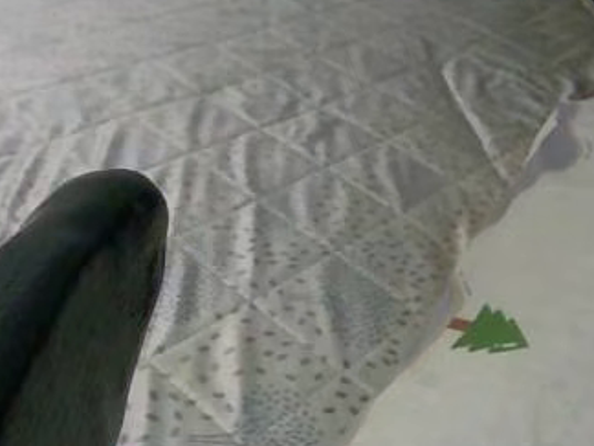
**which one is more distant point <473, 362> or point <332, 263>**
point <332, 263>

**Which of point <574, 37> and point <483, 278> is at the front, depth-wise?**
point <483, 278>

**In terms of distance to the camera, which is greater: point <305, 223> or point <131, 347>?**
point <305, 223>

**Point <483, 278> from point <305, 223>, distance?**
0.232 metres

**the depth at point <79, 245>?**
0.079 metres

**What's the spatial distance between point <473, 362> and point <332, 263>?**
0.242 metres

